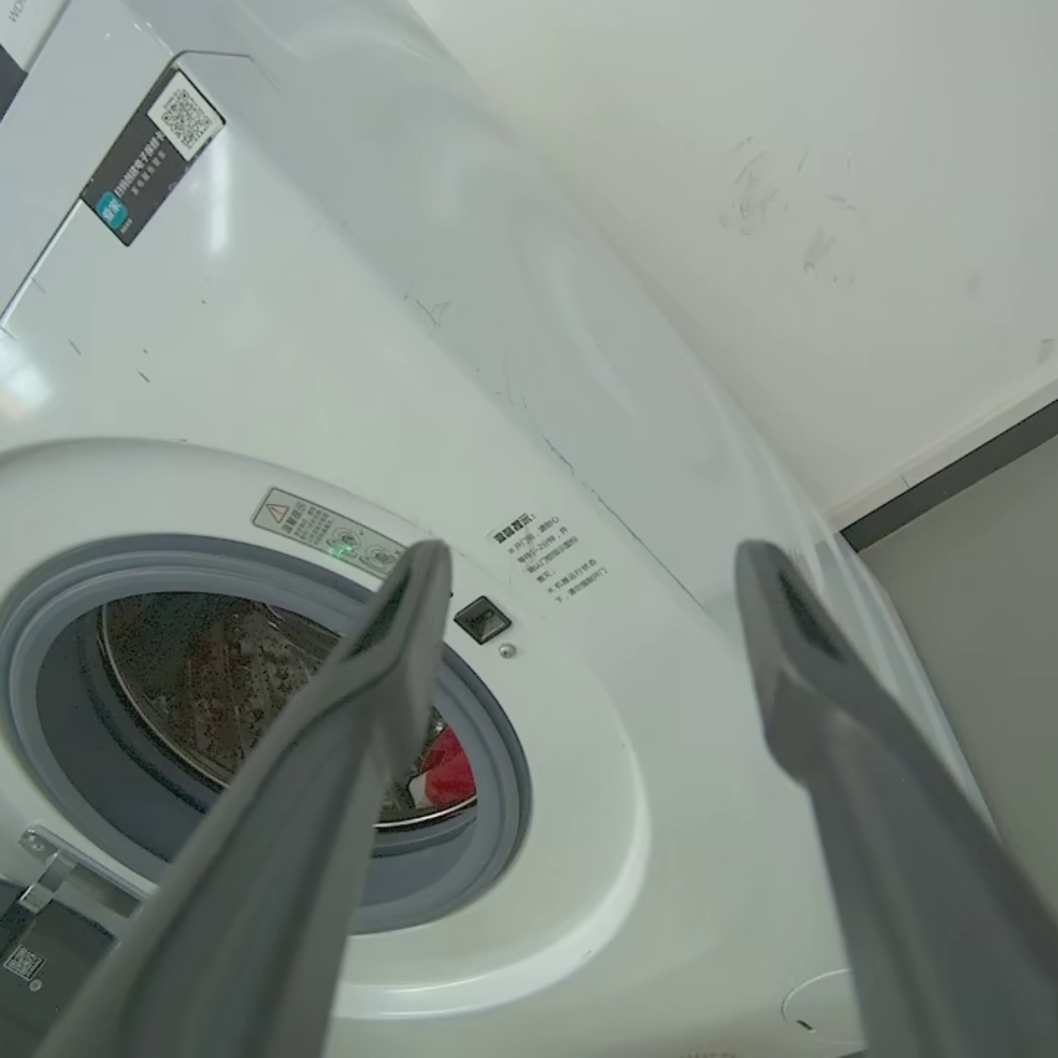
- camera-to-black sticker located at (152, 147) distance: 26 centimeters.
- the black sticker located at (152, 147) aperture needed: 3 centimeters.
